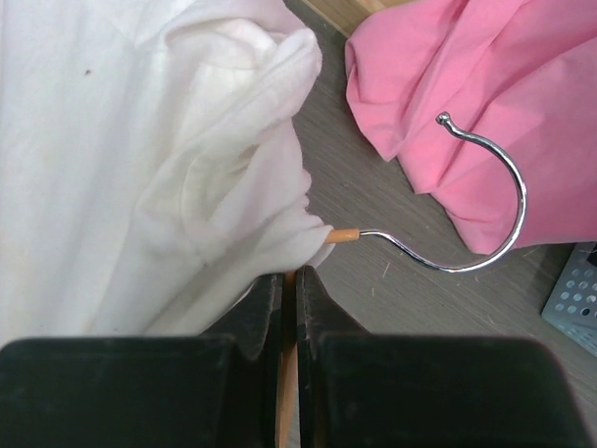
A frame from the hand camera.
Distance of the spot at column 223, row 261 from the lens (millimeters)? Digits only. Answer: 153
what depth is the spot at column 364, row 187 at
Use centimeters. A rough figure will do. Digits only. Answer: 40
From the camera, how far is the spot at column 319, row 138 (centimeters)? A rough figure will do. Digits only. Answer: 39
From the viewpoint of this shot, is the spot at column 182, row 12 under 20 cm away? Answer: Yes.
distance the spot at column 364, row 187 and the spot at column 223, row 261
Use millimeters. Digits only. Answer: 272
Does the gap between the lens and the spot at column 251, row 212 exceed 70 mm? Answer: Yes.
